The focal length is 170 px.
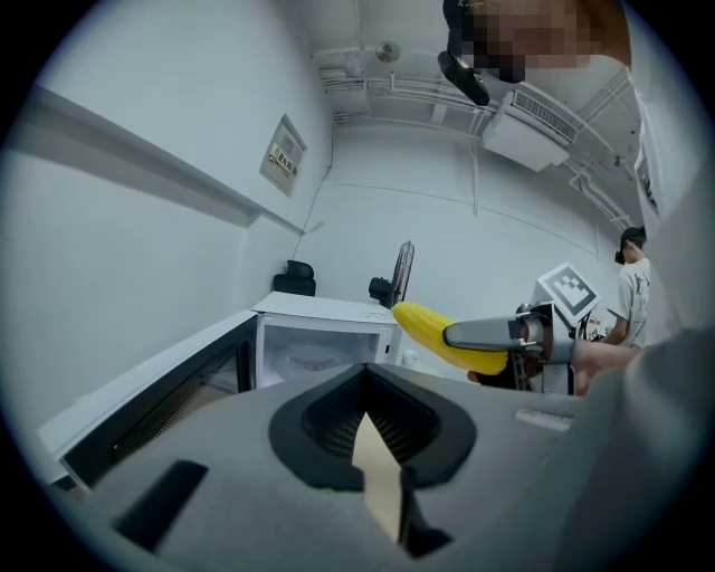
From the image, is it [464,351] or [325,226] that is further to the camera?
[325,226]

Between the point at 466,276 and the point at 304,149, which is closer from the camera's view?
the point at 304,149

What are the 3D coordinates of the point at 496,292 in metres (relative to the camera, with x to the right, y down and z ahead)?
(1.480, 0.096, 1.565)

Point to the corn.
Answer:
[437, 327]

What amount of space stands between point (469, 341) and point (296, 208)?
1.68m

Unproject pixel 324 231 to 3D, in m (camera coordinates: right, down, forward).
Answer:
(-0.405, -0.567, 1.782)

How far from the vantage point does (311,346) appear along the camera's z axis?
2.053 ft

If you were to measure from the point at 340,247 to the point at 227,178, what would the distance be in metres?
1.20

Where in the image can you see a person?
(635, 294)

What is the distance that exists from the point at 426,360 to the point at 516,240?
173.5 centimetres

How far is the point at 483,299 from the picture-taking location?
5.201 ft

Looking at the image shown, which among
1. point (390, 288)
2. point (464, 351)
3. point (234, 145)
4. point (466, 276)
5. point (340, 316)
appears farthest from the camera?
point (466, 276)

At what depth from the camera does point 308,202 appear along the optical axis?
1.65 meters

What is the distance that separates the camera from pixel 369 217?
1724 mm

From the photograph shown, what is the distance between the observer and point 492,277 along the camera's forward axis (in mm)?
1569

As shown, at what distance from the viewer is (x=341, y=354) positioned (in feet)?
2.00

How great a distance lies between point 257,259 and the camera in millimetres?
1196

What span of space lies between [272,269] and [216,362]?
4.477 feet

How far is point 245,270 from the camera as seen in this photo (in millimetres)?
1130
